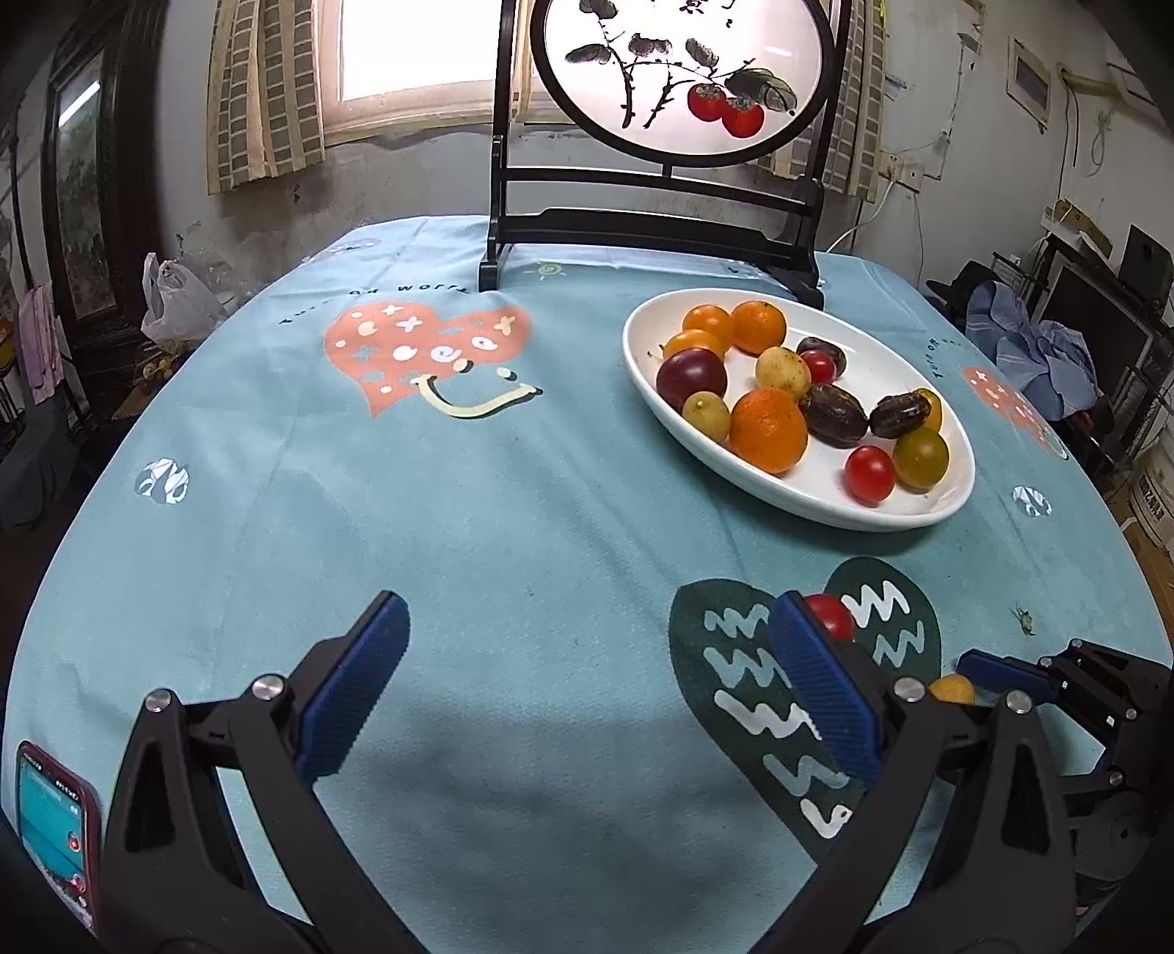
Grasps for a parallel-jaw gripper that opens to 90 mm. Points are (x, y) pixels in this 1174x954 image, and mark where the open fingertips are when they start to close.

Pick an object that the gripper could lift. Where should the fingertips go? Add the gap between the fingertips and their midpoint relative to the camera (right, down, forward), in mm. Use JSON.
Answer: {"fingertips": [[827, 456], [897, 514]], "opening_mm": 54, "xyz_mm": [153, 11, 216]}

